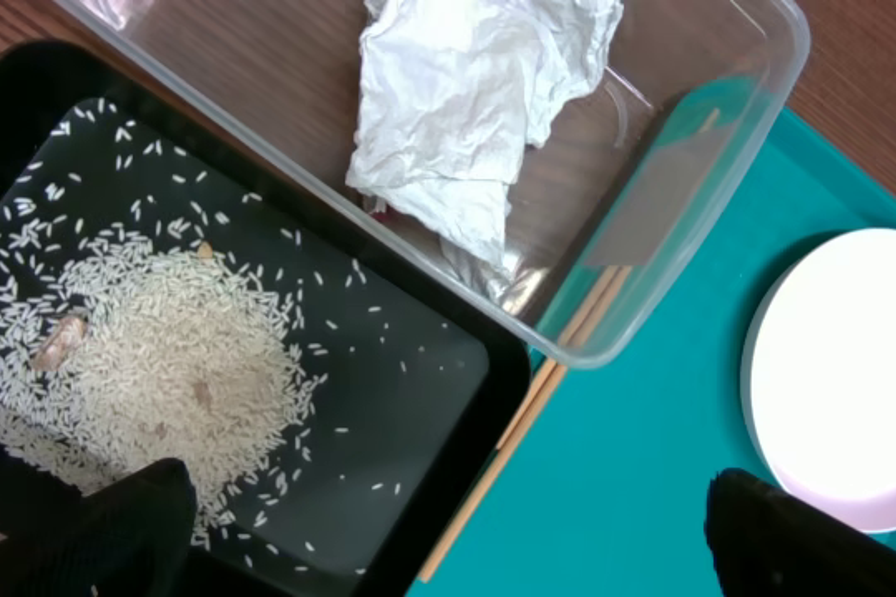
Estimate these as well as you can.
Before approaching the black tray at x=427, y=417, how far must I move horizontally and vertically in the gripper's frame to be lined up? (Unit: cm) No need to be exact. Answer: 2 to the left, 11 down
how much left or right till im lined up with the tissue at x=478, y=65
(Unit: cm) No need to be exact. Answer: 1 to the right
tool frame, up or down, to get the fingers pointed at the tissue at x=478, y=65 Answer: up
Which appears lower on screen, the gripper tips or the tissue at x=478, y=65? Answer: the gripper tips
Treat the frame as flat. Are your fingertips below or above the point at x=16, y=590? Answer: above
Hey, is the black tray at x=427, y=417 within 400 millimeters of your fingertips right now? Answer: yes
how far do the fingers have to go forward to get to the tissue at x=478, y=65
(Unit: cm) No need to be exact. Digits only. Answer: 20
